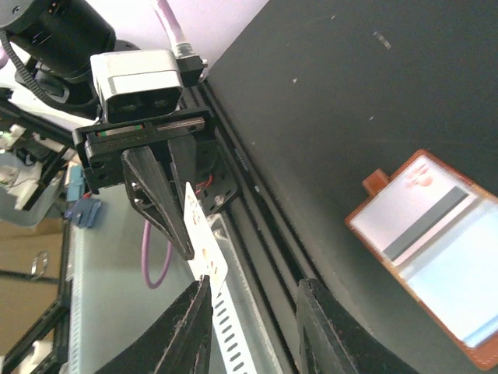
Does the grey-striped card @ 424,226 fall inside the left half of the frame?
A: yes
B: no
B

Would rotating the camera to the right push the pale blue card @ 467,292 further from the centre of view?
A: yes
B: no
B

